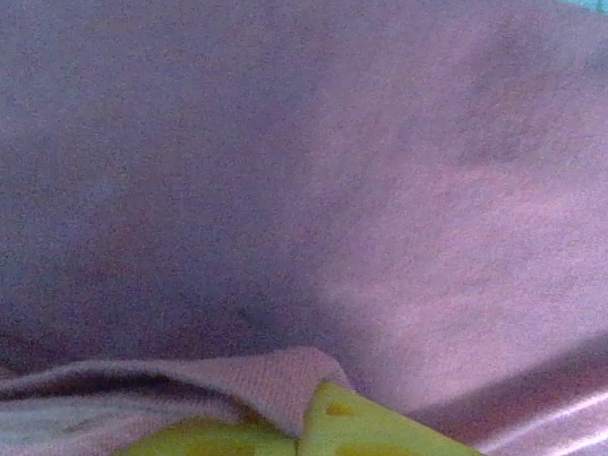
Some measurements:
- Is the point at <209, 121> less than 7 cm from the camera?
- No
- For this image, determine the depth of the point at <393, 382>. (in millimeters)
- It's about 122 mm away.
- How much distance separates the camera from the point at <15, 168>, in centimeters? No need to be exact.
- I'd estimate 10 cm.
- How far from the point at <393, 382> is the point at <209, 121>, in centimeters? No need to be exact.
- Around 7 cm.
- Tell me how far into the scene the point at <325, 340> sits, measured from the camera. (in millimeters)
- I'd estimate 117 mm.
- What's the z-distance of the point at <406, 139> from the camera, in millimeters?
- The depth is 104 mm.
